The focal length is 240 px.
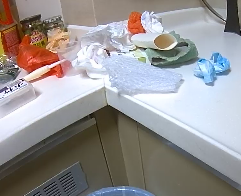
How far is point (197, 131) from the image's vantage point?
28.0cm

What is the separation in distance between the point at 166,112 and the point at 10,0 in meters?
0.632

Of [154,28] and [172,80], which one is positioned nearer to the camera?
[172,80]

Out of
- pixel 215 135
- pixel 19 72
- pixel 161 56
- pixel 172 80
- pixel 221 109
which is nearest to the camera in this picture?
pixel 215 135

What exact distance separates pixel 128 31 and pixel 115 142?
24.7cm

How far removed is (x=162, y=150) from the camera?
1.293ft

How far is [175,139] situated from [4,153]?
0.259m

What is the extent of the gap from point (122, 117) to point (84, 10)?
0.354m

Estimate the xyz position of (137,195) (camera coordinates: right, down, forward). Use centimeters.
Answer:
(3.4, 21.0, 49.7)

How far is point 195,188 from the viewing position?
13.80 inches

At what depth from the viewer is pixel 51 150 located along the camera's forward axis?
0.422 m

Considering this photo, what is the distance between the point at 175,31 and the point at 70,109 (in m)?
0.469

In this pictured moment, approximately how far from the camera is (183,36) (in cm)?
66.6

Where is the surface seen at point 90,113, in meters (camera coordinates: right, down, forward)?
(-0.053, 0.026, 0.424)

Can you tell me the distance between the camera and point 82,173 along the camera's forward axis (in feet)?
1.579

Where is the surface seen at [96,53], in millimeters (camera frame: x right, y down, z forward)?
(-48, -88, 472)

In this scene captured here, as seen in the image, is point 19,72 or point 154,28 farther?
point 19,72

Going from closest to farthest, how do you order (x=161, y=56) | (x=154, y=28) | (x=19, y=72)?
(x=161, y=56), (x=154, y=28), (x=19, y=72)

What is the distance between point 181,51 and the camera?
44.4cm

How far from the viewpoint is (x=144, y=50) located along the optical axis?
0.492 metres

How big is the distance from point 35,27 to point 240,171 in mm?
654

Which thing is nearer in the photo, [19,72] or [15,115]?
[15,115]

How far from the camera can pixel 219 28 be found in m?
0.742
